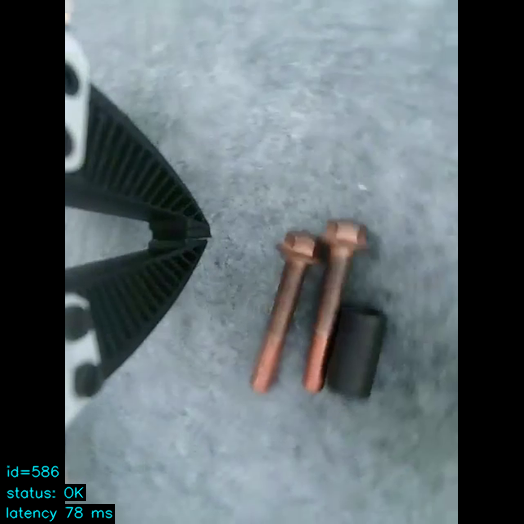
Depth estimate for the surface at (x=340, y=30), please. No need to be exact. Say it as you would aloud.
Six inches
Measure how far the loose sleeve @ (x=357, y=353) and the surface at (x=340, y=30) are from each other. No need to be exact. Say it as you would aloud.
Five inches
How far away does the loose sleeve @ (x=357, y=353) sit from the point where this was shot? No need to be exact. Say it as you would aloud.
Six inches
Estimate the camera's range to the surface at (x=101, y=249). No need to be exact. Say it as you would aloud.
Eight inches
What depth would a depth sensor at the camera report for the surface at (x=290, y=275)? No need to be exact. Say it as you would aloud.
Six inches
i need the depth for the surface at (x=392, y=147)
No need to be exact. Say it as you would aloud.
Six inches
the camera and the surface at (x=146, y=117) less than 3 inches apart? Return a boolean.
False
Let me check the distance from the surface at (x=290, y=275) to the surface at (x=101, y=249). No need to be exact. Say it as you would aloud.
Four inches
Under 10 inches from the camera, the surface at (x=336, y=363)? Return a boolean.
True
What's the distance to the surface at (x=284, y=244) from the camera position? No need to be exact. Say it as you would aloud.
Six inches
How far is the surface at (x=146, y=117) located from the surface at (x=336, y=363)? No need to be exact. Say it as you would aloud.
Six inches
